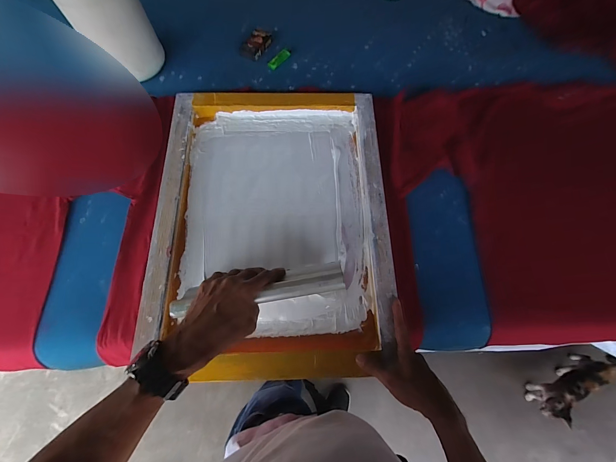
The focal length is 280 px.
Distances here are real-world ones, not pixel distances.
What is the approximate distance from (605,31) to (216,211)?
103.4 cm

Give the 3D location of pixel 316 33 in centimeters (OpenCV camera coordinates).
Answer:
(2.3, -55.2, 79.3)

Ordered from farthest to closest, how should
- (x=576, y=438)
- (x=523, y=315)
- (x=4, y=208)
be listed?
(x=576, y=438) > (x=523, y=315) > (x=4, y=208)

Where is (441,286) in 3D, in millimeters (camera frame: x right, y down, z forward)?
(290, 119, 616)

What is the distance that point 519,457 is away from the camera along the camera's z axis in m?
1.326

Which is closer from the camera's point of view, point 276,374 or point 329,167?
point 276,374

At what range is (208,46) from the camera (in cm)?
75.6

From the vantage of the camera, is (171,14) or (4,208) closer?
(4,208)

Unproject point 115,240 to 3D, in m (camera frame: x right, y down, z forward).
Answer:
(-0.398, 0.020, 0.589)

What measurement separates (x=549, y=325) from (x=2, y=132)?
173.7 centimetres

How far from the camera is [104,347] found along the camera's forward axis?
0.511 m

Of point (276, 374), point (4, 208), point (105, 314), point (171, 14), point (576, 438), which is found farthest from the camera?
point (576, 438)

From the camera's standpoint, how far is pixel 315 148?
0.660 meters

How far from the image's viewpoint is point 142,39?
66.4cm

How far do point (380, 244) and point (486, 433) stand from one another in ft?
4.849

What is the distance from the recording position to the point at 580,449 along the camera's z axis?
1.276 meters

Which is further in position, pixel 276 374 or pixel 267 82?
pixel 267 82

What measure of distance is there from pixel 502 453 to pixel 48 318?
6.127 feet

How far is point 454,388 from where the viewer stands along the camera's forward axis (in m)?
1.467

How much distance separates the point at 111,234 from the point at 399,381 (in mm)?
610

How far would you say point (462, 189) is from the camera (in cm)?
60.7

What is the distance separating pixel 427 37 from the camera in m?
0.797

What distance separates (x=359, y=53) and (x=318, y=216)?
0.499 m
